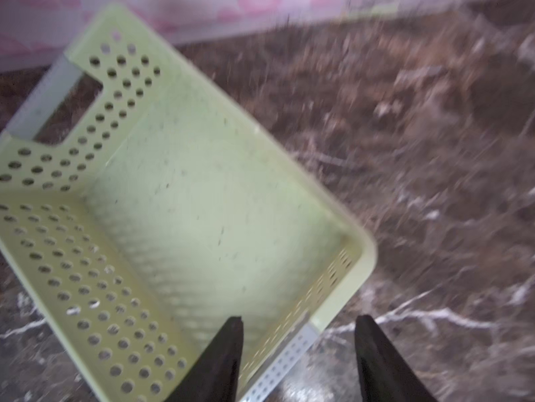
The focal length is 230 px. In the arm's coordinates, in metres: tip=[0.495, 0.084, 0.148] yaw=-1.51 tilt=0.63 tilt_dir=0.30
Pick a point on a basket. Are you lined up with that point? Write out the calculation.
Basket: pixel (161, 226)
Going straight down, the gripper lands at: (318, 276)
Error right in the image ≈ -0.179 m
Error up in the image ≈ 0.044 m
Image right, in the arm's axes = (cos(yaw), sin(yaw)) = (cos(-1.51), sin(-1.51)) = (0.061, -0.998)
Image up, in the arm's axes = (-sin(yaw), cos(yaw)) = (0.998, 0.061)
Move = error right · image right + error up · image up = -0.179 · (0.061, -0.998) + 0.044 · (0.998, 0.061) = (0.033, 0.181) m
Target = tip + move = (0.495, 0.084) + (0.033, 0.181) = (0.528, 0.265) m
Distance to move = √(0.033² + 0.181²) = 0.184 m
Lined up (within 0.02 m)? 0.184 ≥ 0.02, so no
